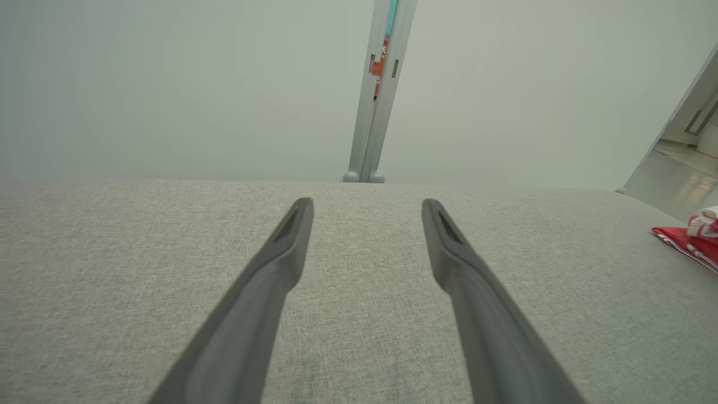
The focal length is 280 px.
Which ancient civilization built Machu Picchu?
The Inca
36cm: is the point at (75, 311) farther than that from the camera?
no
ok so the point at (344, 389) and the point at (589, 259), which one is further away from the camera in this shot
the point at (589, 259)
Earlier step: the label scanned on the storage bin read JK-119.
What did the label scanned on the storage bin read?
The label on the storage bin read JK-119.
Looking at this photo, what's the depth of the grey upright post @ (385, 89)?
58.6cm
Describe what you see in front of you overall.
My two grey gripper fingers reach out over a broad, light grey surface with a fabric-like texture. Behind it are pale panels with a grey upright between them, which has something red and something light blue in it. At the right edge there is a red and white item, with a bit of the room beyond.
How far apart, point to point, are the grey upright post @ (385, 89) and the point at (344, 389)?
55.5cm
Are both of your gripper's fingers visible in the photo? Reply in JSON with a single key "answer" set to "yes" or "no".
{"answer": "yes"}
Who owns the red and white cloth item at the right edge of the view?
Can't tell from the photo.
